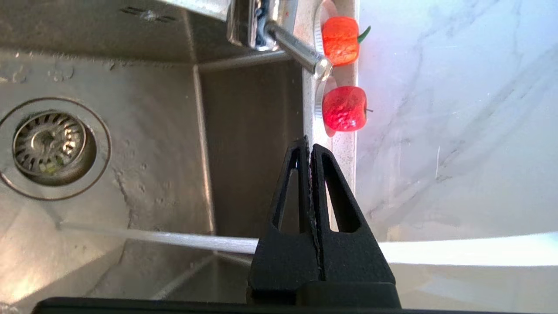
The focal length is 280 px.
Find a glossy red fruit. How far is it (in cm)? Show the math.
Pixel: (343, 105)
Endpoints: (344, 86), (344, 131)
Apparent size = 131 - 86 = 45 px
Real size: about 7.5 cm
Depth = focal length * real size / apparent size = 280 * 7.5 / 45 = 46.7 cm
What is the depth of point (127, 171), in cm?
41.6
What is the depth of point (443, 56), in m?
0.476
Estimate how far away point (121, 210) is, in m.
0.407
